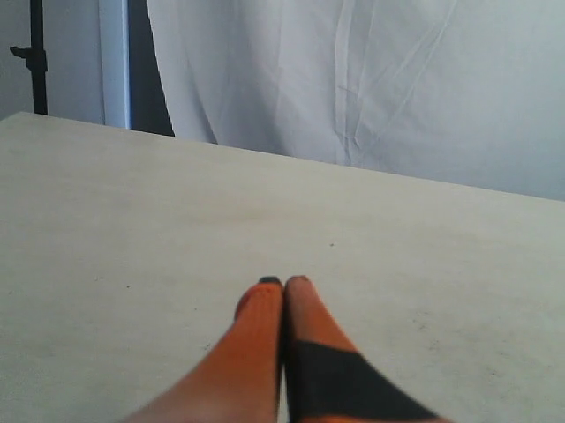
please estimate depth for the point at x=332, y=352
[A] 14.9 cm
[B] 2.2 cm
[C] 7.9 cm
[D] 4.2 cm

[C] 7.9 cm

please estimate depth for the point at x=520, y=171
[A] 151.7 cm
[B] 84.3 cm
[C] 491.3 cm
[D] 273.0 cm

[B] 84.3 cm

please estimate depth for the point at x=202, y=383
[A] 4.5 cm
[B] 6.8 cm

[B] 6.8 cm

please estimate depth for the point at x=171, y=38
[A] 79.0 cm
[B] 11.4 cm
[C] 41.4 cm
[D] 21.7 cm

[A] 79.0 cm

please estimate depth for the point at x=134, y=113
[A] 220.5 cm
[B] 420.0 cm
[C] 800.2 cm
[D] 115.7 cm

[D] 115.7 cm

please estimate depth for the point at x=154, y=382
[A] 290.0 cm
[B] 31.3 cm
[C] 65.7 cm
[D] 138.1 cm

[B] 31.3 cm

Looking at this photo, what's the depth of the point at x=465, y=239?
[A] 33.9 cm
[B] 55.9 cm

[B] 55.9 cm

